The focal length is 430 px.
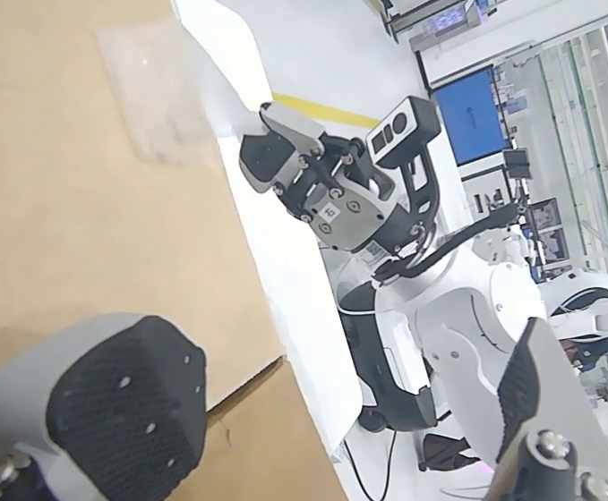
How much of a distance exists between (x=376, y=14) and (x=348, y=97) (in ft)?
7.59

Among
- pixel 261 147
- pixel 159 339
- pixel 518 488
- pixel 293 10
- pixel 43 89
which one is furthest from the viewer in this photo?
pixel 293 10

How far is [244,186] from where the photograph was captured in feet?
1.70

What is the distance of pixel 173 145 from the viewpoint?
171mm

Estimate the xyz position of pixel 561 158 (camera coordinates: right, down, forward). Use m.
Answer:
(3.749, -1.333, 6.291)

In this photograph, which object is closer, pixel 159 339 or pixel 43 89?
pixel 159 339

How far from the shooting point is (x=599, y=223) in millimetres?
6106

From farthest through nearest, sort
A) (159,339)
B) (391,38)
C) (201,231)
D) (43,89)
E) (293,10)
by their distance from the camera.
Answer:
(391,38), (293,10), (201,231), (43,89), (159,339)

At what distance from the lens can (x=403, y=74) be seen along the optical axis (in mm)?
5507

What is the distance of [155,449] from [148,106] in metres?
0.12

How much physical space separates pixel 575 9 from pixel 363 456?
19.353 ft

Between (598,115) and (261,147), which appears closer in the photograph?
(261,147)

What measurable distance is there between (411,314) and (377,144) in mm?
159

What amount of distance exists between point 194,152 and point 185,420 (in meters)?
0.12

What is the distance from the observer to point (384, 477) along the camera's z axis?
2032 mm

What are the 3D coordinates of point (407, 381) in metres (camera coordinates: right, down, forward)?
(0.449, 0.564, 1.785)

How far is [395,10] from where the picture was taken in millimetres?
5564

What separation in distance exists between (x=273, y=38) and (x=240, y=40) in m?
2.02

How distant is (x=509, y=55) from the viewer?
5783mm

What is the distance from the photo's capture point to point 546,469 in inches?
2.77

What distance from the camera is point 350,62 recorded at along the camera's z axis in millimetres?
3643

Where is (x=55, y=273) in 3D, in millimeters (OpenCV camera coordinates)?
(-65, 6, 111)

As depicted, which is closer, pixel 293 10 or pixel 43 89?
pixel 43 89
